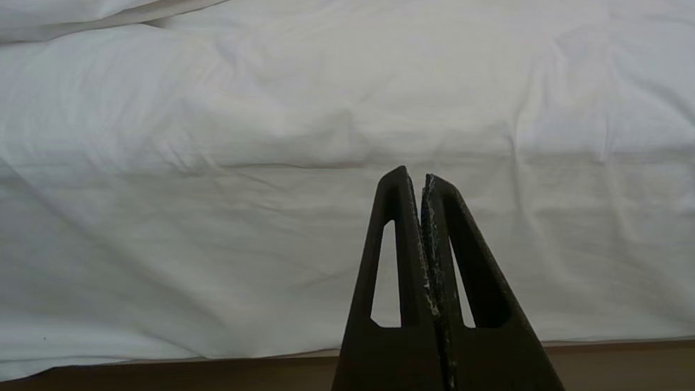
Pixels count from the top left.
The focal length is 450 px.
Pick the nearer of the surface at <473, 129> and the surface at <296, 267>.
Closer: the surface at <473, 129>

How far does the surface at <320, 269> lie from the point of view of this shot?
Maybe 40.0 cm.

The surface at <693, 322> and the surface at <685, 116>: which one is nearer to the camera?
Going with the surface at <685, 116>.

